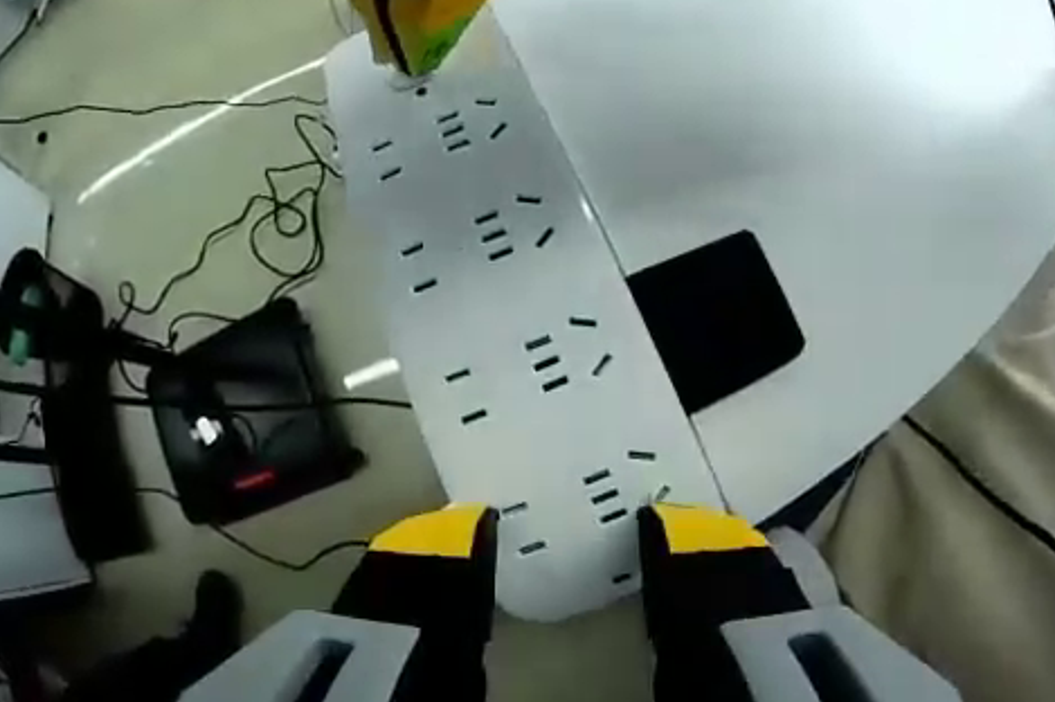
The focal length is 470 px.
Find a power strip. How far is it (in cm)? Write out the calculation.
Location: (498, 311)
Edge pixels: (396, 362), (616, 262)
Size in pixels = sqrt((616 - 396)**2 + (362 - 262)**2) = 242 px
True size ~ 7.2 cm
Distance = focal length * true size / size in pixels = 470 * 7.2 / 242 = 14.0 cm
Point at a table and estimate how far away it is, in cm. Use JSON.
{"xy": [801, 39], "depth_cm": 20.6}
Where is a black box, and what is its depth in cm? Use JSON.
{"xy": [248, 410], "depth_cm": 73.4}
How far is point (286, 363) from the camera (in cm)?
77.5
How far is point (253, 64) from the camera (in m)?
1.030
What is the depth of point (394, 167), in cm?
14.9
